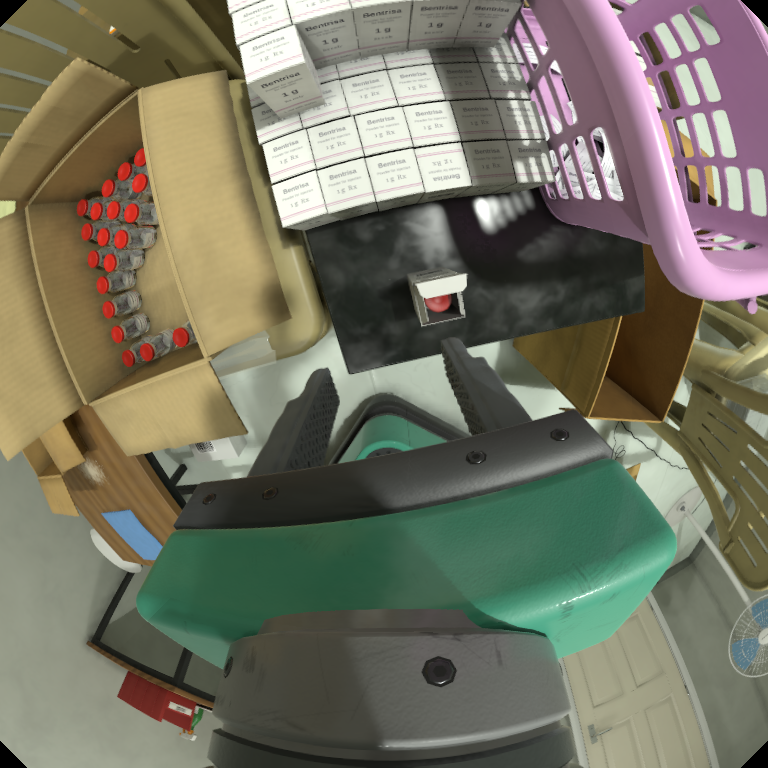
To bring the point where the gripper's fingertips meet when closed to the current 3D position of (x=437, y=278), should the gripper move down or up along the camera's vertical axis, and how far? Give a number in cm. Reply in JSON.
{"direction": "up", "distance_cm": 6.6}

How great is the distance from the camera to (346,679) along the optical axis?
0.079ft

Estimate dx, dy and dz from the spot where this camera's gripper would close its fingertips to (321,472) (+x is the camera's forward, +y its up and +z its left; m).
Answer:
(-0.110, -0.029, 0.018)

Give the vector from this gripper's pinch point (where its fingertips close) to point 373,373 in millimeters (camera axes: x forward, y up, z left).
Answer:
(647, 21, 30)

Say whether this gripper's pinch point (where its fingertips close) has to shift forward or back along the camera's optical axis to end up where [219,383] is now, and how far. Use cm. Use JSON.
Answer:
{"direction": "forward", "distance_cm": 6.0}

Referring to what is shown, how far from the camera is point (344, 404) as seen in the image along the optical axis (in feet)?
2.87

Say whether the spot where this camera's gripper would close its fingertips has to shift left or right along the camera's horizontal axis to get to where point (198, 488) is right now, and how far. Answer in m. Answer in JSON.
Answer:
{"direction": "left", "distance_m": 0.058}

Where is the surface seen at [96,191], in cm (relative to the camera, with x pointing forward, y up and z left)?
(23.6, 25.5, 38.0)

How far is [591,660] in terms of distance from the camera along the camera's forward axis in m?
1.20

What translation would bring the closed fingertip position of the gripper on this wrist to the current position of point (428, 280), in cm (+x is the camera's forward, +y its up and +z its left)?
(2.2, 6.4, -2.8)

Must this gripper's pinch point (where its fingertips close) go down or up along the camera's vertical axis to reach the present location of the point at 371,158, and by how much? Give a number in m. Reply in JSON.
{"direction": "up", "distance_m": 0.158}

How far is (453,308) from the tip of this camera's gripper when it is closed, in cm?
12.2

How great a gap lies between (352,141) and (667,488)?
72.44 inches

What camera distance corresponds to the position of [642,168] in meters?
0.08

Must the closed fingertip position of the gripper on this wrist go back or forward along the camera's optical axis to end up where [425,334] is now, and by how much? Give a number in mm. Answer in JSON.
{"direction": "forward", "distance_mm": 132}

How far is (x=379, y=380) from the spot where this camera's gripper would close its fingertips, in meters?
0.66

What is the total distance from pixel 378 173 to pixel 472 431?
0.19 meters
